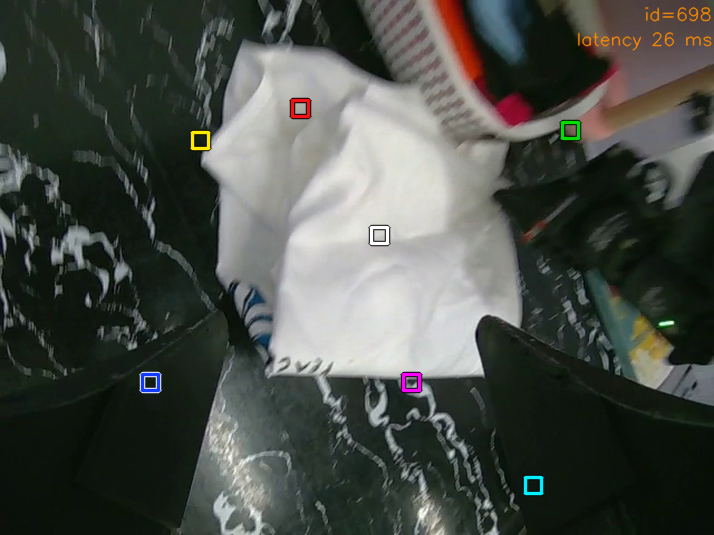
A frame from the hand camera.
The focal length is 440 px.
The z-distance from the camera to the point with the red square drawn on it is 0.328 metres.
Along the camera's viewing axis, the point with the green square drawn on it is 0.527 metres out.
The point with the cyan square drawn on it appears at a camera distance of 0.099 metres.
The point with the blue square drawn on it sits 0.093 metres from the camera.
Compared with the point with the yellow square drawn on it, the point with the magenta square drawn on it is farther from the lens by 0.076 metres.
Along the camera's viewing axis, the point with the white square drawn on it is 0.307 metres out.
